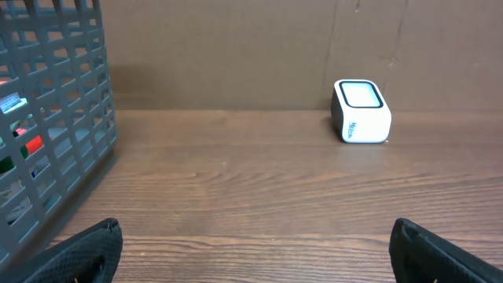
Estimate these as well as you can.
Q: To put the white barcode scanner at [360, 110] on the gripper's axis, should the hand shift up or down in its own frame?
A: Down.
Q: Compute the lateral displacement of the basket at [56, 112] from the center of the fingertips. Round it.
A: 0.20 metres to the left.
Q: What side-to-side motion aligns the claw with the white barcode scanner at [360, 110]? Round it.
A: 0.20 metres to the right.
